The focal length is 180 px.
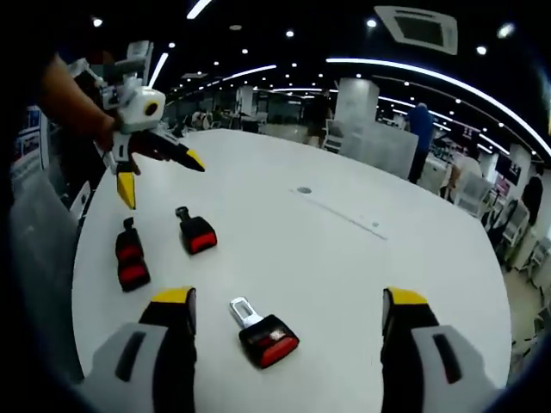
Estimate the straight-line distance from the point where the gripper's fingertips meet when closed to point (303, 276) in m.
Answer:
0.125

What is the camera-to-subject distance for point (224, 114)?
5.011 metres

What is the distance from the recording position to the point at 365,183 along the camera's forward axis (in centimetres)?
60.9

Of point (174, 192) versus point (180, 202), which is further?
point (174, 192)

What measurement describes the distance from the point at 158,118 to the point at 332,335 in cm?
39.2

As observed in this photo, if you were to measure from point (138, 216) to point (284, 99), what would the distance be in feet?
20.960

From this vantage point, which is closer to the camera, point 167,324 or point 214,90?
point 167,324

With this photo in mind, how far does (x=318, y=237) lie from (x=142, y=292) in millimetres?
304

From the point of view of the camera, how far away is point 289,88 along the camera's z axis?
5.376 metres

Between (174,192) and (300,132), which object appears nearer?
(174,192)

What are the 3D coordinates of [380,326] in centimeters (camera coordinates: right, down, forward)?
(12.7, 14.9, 17.0)

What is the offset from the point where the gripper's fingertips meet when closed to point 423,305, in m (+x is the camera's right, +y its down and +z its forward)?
(0.075, -0.009, -0.058)

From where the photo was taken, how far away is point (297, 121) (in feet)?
18.372

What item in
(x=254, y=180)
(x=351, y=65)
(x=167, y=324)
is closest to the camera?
(x=167, y=324)

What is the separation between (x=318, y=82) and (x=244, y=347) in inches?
267.32

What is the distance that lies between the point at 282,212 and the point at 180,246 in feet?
0.709

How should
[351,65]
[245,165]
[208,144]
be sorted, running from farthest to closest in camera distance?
[351,65] → [208,144] → [245,165]

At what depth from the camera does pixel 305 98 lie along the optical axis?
17.619 ft

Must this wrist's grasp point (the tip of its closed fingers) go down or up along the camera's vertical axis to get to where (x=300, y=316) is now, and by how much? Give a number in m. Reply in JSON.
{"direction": "down", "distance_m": 0.064}

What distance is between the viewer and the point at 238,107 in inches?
204.55

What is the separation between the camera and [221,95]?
5241 millimetres

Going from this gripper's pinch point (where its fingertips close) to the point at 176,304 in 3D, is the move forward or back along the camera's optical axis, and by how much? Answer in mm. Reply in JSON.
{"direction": "back", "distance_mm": 44}

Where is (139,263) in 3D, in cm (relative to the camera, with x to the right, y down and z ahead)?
(-20.0, 7.5, 18.9)

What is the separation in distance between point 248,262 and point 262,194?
0.756ft

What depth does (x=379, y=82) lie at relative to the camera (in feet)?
12.918

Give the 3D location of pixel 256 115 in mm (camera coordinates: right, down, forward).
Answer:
(-861, -3197, 5501)

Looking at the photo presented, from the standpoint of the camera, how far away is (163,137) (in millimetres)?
224
